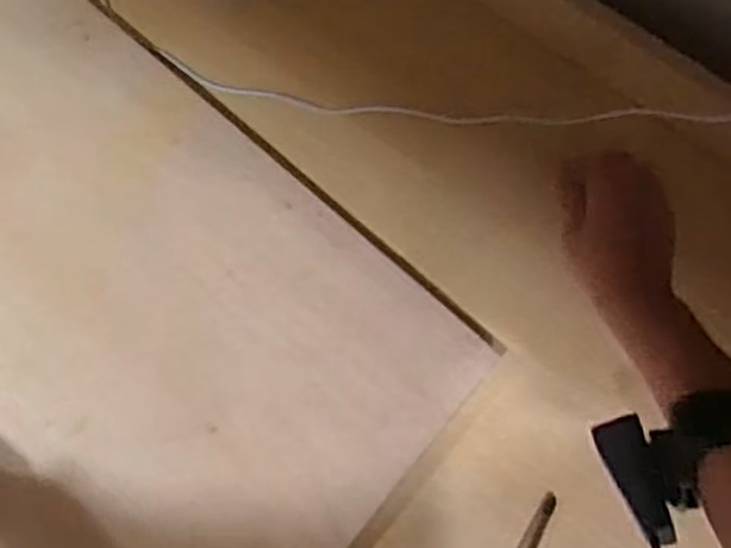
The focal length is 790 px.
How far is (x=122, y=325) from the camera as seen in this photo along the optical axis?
1.858ft

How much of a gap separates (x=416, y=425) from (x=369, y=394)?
0.040 meters

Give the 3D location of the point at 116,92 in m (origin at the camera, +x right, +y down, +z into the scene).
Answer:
(-0.198, -0.144, 0.589)

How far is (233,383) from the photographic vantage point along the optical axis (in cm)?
57.9

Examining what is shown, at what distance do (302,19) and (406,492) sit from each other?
1.244 feet

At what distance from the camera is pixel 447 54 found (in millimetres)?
673

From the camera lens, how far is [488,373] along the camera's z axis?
0.625 meters

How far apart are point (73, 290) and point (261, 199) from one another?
0.523ft

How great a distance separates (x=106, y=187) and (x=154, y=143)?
0.167ft

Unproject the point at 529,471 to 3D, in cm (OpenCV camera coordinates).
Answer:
(11.3, 14.3, 62.6)

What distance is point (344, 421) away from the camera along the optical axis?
595 mm

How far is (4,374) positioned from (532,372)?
39.5 cm

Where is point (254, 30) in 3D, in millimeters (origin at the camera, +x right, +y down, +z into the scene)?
(-95, -203, 639)

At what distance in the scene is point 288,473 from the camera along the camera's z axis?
575 mm

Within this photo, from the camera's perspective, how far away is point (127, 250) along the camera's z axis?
1.889ft

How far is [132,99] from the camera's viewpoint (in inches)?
23.28

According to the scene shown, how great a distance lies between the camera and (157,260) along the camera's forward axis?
579mm

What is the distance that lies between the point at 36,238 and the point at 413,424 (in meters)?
0.314

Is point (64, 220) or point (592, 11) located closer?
point (64, 220)
